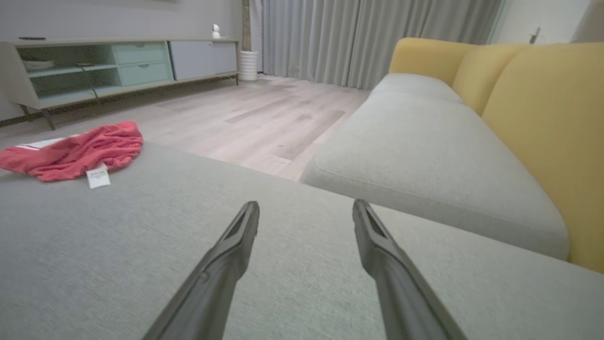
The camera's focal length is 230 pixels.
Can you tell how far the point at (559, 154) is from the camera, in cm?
approx. 54.2 centimetres
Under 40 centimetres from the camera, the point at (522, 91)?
nope
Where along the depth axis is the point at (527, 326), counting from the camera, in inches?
approx. 7.9 inches
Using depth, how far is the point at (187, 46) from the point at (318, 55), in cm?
approx. 197.0 centimetres
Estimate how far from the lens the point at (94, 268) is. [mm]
approx. 217 millimetres
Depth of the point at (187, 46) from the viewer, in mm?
approx. 2091 millimetres
